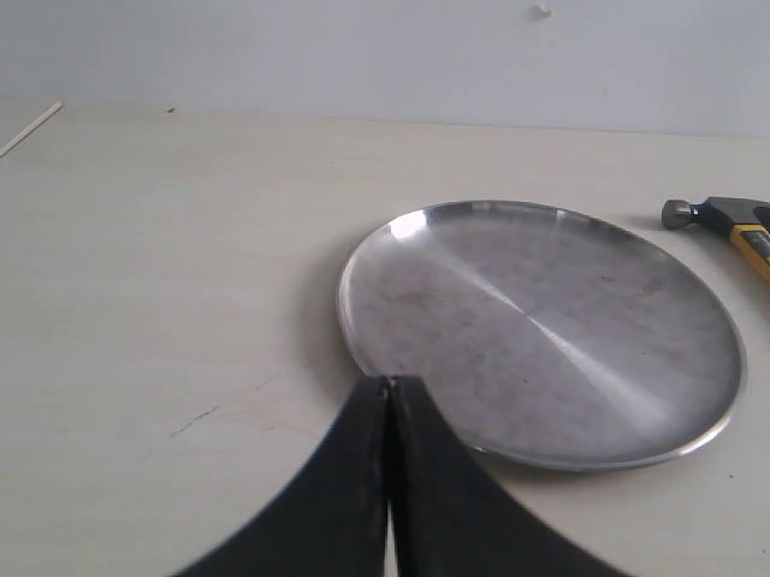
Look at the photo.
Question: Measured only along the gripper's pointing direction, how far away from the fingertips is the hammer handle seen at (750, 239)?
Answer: roughly 13.3 in

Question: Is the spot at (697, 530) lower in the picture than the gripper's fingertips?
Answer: yes

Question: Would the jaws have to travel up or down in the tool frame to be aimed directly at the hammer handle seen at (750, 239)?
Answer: down

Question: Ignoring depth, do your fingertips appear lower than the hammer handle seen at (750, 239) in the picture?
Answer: yes

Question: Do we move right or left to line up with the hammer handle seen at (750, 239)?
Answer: right

